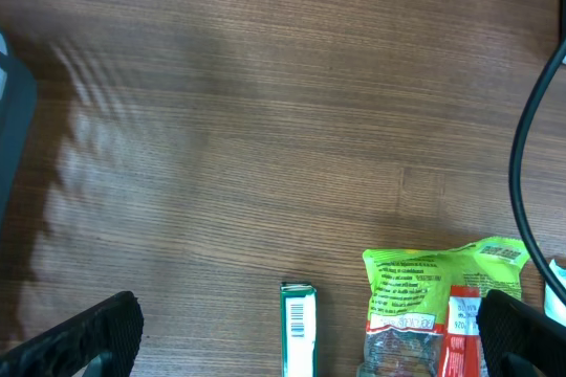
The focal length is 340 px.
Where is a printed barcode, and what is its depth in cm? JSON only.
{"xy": [296, 315], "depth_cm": 23.0}
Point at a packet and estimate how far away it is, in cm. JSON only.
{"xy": [412, 275], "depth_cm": 23.9}
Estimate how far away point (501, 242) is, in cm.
26.4
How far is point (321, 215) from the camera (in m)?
0.28
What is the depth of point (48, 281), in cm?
24.9
